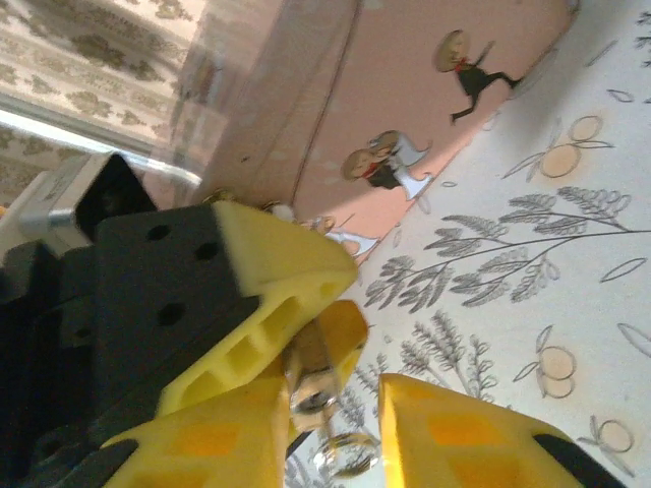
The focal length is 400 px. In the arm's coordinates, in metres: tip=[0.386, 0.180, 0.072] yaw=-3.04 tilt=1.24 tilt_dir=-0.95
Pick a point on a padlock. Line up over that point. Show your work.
Padlock: at (310, 375)
Going straight down, the gripper lands at: (333, 394)
Offset right in the image ≈ -0.002 m
Offset up in the image ≈ 0.004 m
Image right, in the arm's axes = (cos(yaw), sin(yaw)) = (cos(-3.04), sin(-3.04)) = (-0.995, -0.101)
Image up, in the arm's axes = (-sin(yaw), cos(yaw)) = (0.101, -0.995)
Move = offset right × image right + offset up × image up = -0.002 × (-0.995, -0.101) + 0.004 × (0.101, -0.995) = (0.002, -0.004) m
New position = tip + move = (0.386, 0.180) + (0.002, -0.004) = (0.388, 0.176) m
Distance to move = √(0.002² + (-0.004)²) = 0.004 m
Lined up already (within 0.02 m)? 0.004 < 0.02, so yes
